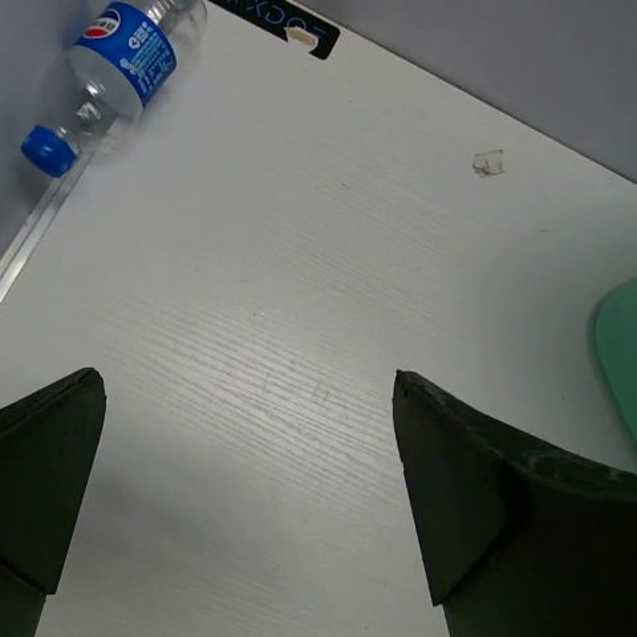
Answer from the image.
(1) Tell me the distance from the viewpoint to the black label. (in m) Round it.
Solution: roughly 0.41 metres
